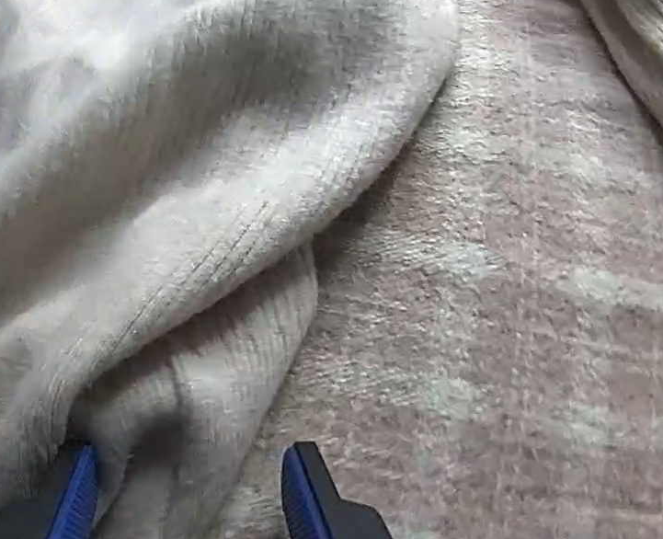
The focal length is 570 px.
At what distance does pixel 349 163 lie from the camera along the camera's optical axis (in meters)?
0.140

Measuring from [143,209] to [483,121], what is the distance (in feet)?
0.349

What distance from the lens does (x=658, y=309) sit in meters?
0.141

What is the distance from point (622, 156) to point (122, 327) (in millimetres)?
156

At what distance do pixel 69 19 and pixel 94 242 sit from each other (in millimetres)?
93

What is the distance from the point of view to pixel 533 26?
189 mm

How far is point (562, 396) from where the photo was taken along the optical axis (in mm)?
134

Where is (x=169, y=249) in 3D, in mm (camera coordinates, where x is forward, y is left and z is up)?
(123, 36, 5)

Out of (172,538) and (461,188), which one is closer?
(172,538)

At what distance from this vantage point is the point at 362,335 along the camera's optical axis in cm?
14.3

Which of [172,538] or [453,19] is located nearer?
[172,538]

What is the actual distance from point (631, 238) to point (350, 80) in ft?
0.305

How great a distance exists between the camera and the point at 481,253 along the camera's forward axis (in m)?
0.151

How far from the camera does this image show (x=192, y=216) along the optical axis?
0.129m

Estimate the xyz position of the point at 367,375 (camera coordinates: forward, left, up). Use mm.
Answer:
(139, -9, -26)

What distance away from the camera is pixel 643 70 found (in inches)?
6.79

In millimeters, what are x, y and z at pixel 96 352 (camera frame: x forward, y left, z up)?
(108, 48, -17)

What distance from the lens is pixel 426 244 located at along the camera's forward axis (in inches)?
6.03

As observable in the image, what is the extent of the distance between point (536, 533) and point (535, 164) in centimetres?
10.2

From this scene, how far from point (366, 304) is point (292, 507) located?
0.060 meters

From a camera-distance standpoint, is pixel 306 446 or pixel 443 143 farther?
pixel 443 143
